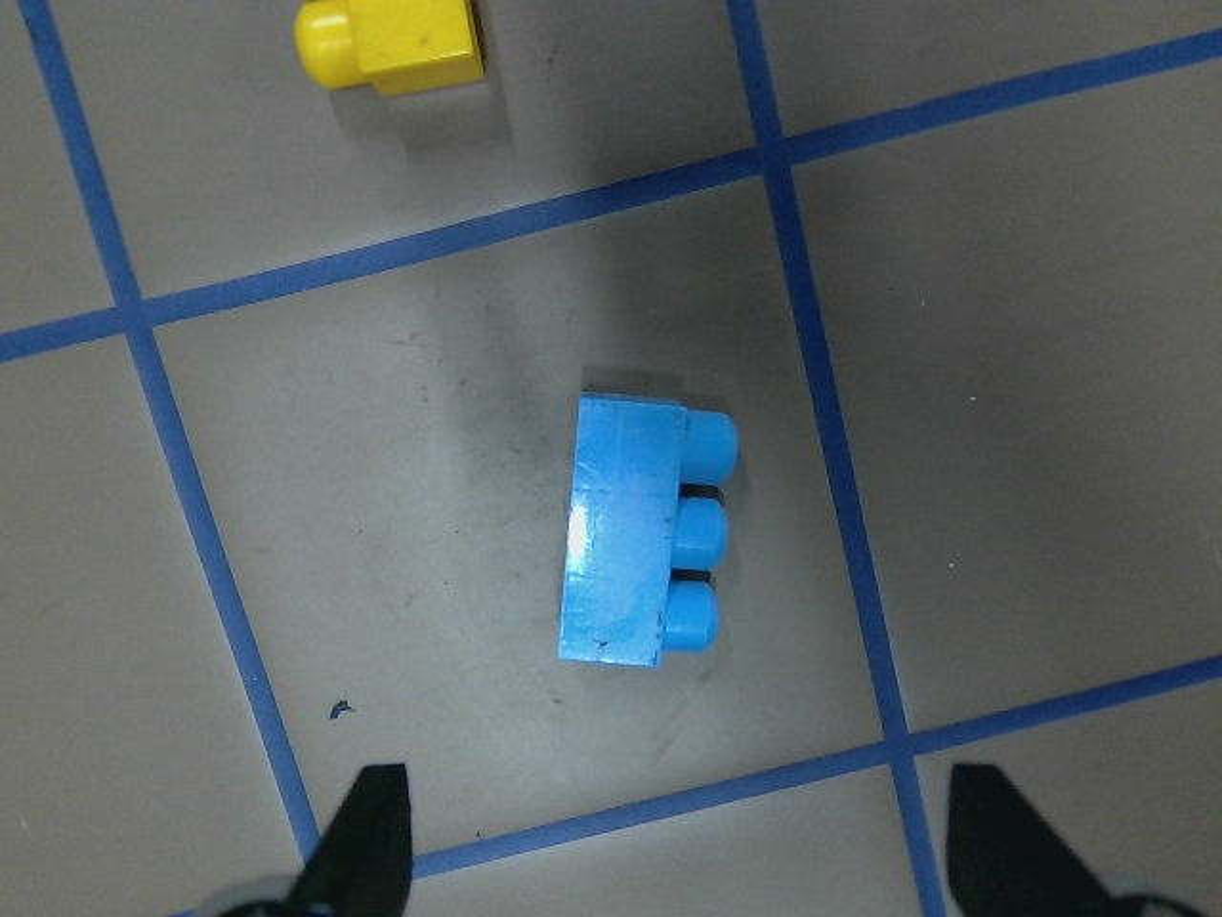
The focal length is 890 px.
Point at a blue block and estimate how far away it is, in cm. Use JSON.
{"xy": [642, 447], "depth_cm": 30.5}
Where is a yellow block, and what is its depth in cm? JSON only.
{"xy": [401, 46], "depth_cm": 28.1}
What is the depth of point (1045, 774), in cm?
36.4
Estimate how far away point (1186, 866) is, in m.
0.373
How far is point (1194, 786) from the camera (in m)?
0.367
